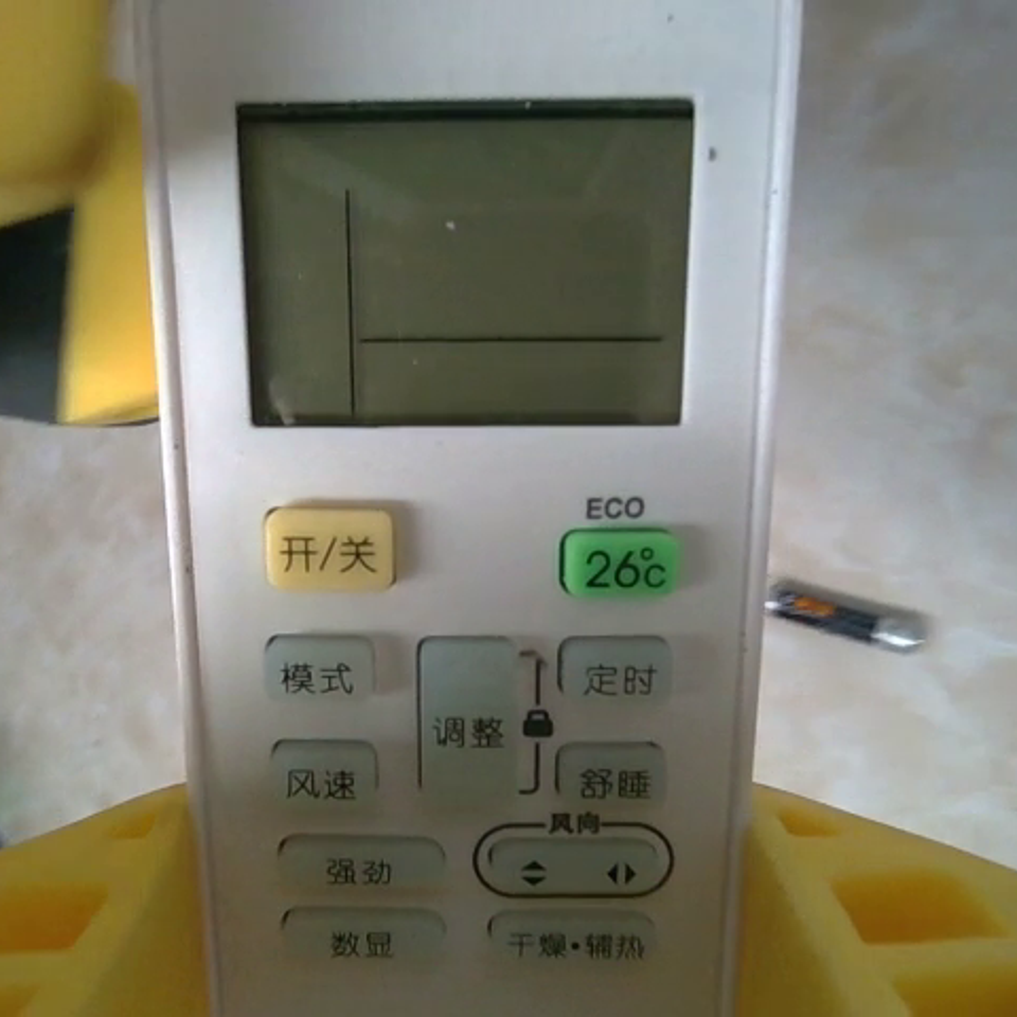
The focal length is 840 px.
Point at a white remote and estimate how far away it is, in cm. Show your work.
Location: (469, 238)
Endpoints: (170, 508), (765, 508)
Span in the image = 765 - 170 = 595 px
Actual span ≈ 5.2 cm
Distance = focal length × actual span / span in the image = 840 × 5.2 / 595 = 7.3 cm
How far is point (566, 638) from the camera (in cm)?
7.4
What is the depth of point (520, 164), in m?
0.067
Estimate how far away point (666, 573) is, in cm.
7.2
